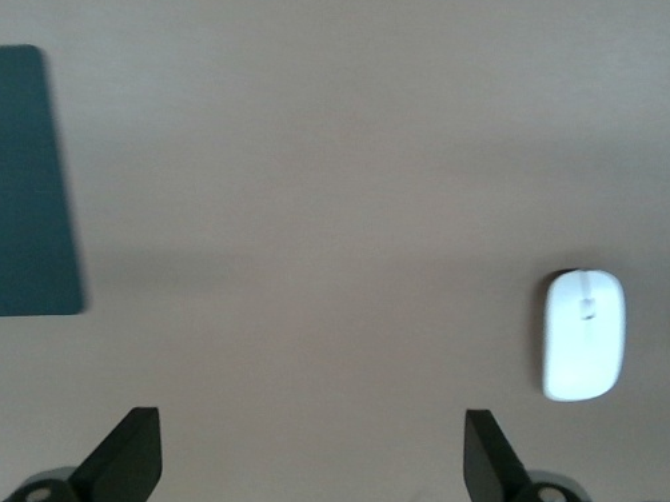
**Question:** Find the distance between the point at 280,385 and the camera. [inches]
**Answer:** I'd estimate 17.3 in.

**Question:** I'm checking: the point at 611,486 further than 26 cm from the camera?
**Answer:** yes

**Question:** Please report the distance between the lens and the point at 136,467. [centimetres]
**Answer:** Roughly 13.7 cm from the viewpoint.

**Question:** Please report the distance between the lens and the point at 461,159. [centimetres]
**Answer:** That's 38.4 cm.

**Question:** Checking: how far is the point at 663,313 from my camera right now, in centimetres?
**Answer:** Around 41.2 cm.

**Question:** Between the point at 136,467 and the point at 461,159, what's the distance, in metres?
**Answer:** Around 0.313 m.

